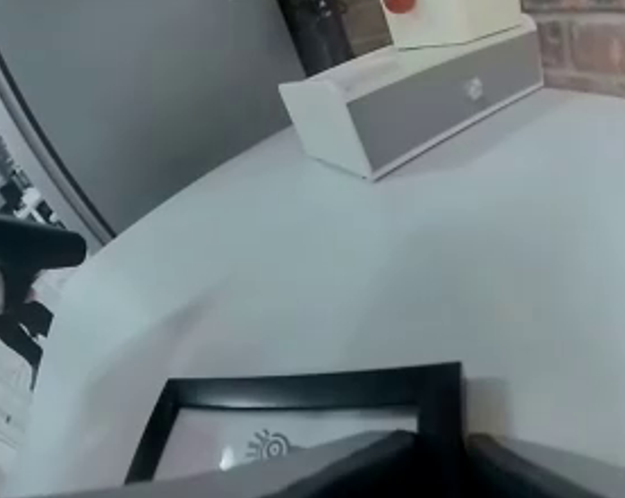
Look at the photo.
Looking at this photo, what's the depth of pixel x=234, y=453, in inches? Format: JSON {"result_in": 5.7}
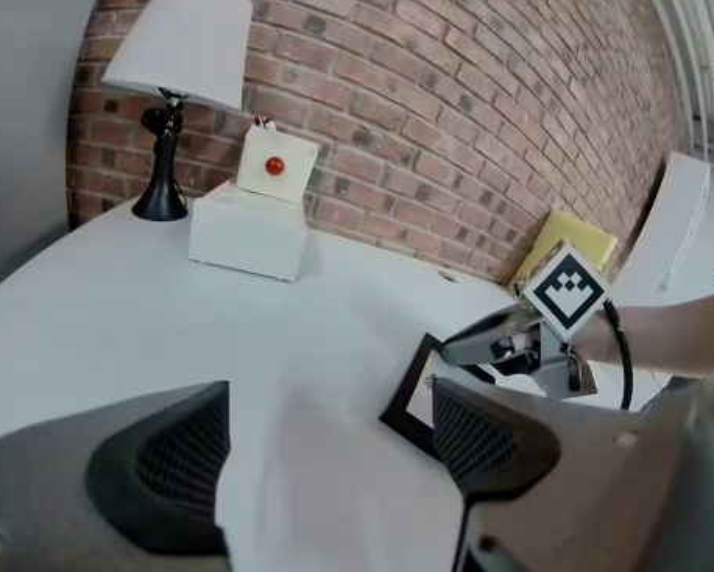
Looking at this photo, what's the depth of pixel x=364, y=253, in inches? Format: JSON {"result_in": 20.2}
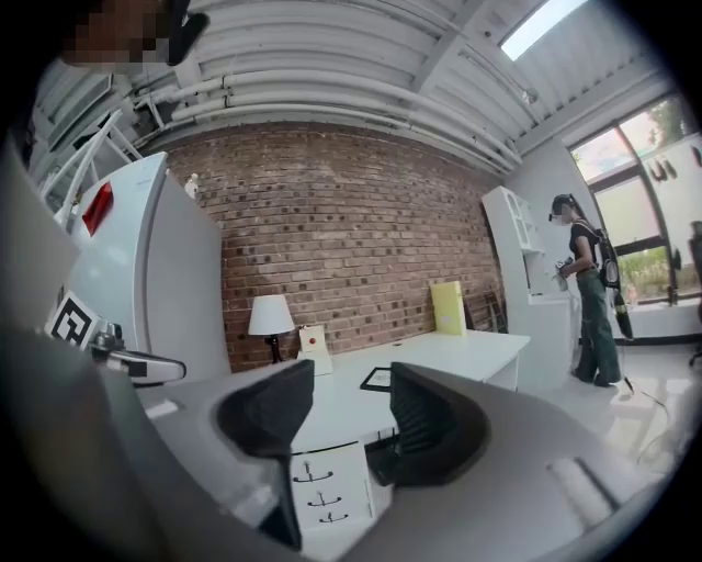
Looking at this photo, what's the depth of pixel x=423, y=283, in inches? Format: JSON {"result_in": 43.8}
